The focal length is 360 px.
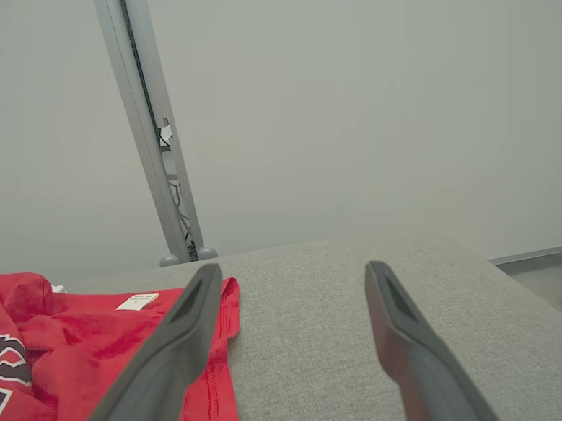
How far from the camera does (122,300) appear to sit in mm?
342

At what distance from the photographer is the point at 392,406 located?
218mm

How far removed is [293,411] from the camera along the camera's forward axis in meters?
0.22

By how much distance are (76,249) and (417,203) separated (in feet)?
2.27

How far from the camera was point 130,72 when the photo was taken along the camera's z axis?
601mm

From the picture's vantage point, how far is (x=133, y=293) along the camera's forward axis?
1.223 ft

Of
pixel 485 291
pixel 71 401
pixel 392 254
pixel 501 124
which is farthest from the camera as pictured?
pixel 501 124

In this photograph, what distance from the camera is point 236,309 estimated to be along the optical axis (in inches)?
12.48

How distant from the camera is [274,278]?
0.37m

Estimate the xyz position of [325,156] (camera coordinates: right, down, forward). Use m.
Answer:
(0.086, -0.102, 0.698)

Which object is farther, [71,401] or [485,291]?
[485,291]

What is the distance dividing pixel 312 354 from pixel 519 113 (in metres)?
0.72

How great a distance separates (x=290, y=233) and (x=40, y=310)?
49.2 centimetres

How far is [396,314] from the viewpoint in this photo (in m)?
0.08

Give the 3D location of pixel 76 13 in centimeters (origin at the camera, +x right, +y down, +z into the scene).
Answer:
(-30.4, -29.4, 55.7)

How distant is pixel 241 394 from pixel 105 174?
0.53 meters

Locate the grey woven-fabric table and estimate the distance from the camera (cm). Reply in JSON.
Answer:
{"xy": [476, 328], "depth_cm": 28.1}

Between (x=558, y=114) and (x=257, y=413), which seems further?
(x=558, y=114)
